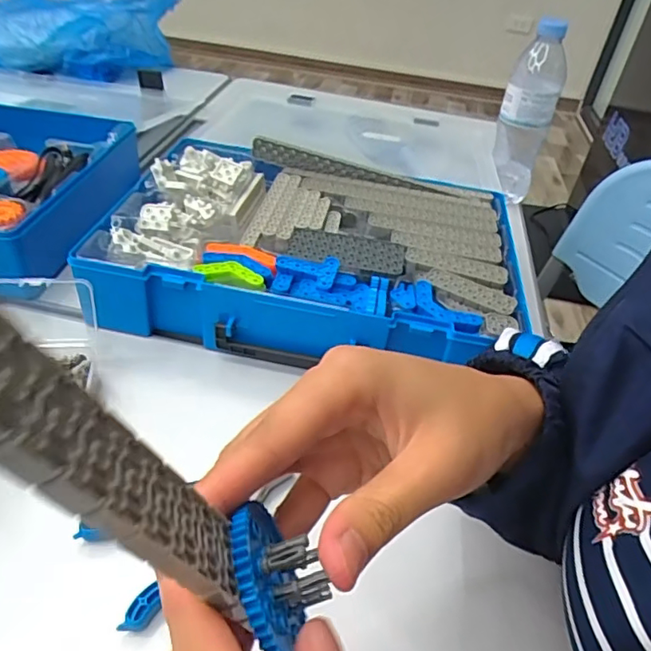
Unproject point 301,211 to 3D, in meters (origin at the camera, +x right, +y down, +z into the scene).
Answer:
(-0.023, -0.109, 0.529)

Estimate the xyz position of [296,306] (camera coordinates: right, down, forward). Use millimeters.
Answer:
(-22, -14, 417)

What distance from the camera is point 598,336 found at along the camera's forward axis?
0.788ft

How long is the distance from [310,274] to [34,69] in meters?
0.725

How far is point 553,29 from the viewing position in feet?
1.978

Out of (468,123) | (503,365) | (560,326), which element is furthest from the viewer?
(560,326)

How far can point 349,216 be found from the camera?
53.3 centimetres

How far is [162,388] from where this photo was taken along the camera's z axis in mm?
425

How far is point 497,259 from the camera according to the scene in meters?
0.495

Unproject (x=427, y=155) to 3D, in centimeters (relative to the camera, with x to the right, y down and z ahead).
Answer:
(14.6, -24.4, 79.2)

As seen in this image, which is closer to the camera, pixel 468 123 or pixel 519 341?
pixel 519 341

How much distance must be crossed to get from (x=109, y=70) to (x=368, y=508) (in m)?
0.947

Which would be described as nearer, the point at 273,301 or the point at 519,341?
the point at 519,341

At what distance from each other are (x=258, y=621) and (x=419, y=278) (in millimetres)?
353

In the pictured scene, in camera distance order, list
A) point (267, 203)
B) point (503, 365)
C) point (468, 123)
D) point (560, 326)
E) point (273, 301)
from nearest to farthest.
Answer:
point (503, 365) < point (273, 301) < point (267, 203) < point (468, 123) < point (560, 326)

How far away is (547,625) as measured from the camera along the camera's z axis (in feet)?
1.048

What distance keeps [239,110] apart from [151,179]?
327mm

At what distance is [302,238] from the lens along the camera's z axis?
1.610 ft

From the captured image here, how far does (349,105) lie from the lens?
88.6cm

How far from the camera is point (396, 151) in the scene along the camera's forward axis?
2.550ft

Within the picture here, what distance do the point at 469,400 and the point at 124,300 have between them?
32.0 centimetres

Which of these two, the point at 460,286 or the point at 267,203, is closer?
the point at 460,286

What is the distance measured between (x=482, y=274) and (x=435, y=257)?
0.140 ft
